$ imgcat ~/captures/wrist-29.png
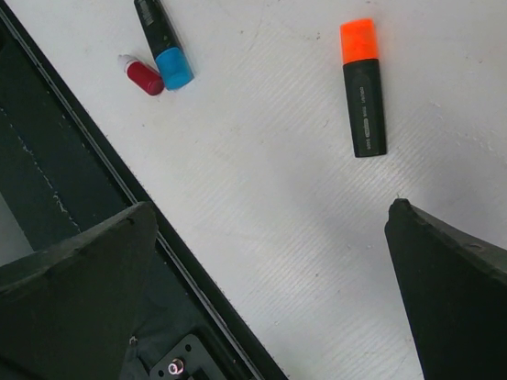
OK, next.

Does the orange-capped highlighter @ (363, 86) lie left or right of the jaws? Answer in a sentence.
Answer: The orange-capped highlighter @ (363, 86) is positioned to the gripper's right.
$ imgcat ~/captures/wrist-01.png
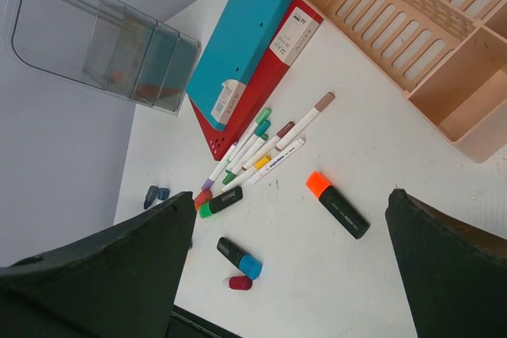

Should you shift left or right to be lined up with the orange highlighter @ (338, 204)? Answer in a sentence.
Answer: To line up with the orange highlighter @ (338, 204), the gripper must shift right.
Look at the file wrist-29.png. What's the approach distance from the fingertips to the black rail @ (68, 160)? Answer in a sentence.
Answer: The approach-axis offset between the TCP and the black rail @ (68, 160) is 0.193 meters.
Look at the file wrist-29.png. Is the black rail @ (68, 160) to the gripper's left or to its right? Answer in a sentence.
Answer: With respect to the fingers, the black rail @ (68, 160) is located on the left.
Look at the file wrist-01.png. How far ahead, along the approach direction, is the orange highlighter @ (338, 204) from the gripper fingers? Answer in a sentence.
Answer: The forward distance from the fingertips along the gripper's axis to the orange highlighter @ (338, 204) is 0.136 meters.
